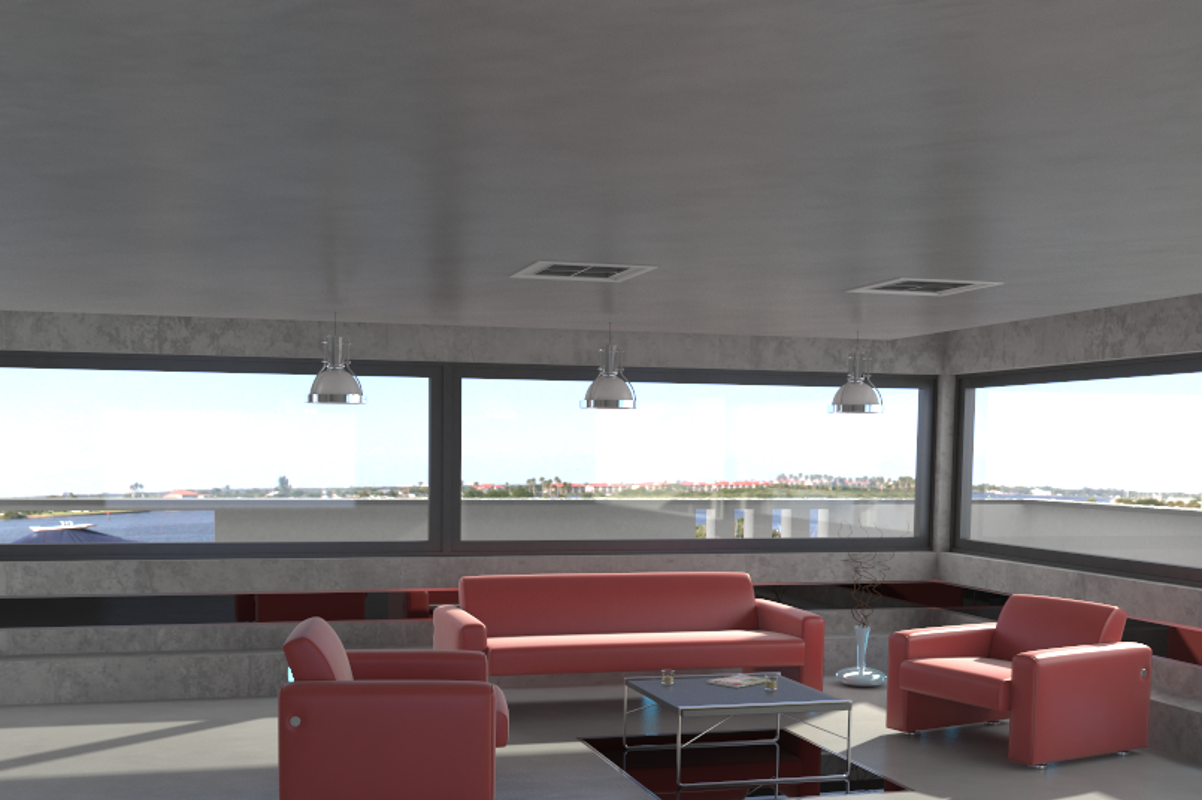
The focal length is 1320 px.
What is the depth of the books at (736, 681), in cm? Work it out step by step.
Edges: (708, 683), (765, 676)
True span ≈ 34.3 cm
Span in pixels = √((765 − 708)² + (683 − 676)²) = 57 px
Depth = focal length × true span / span in pixels = 1320 × 34.3 / 57 = 794.3 cm
